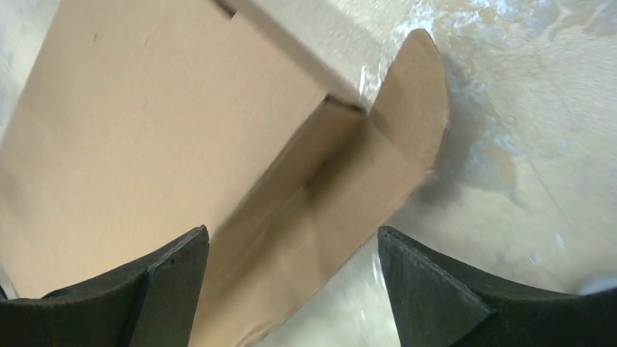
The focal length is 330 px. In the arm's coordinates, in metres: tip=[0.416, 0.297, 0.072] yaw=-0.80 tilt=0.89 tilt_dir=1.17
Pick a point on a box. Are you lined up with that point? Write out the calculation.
Box: at (186, 127)
Spot straight below the gripper: (323, 214)
Error right in the picture ≈ -0.056 m
Error up in the picture ≈ 0.046 m
Picture right, in the arm's axes = (cos(yaw), sin(yaw)) = (cos(-0.80), sin(-0.80)) = (0.697, -0.717)
Picture up, in the arm's axes = (-sin(yaw), cos(yaw)) = (0.717, 0.697)
Move = error right × picture right + error up × picture up = -0.056 × (0.697, -0.717) + 0.046 × (0.717, 0.697) = (-0.006, 0.072) m
Target = tip + move = (0.416, 0.297) + (-0.006, 0.072) = (0.410, 0.369) m
Length of the move = √((-0.006)² + 0.072²) = 0.072 m
Lined up (within 0.02 m)? 0.072 ≥ 0.02, so no
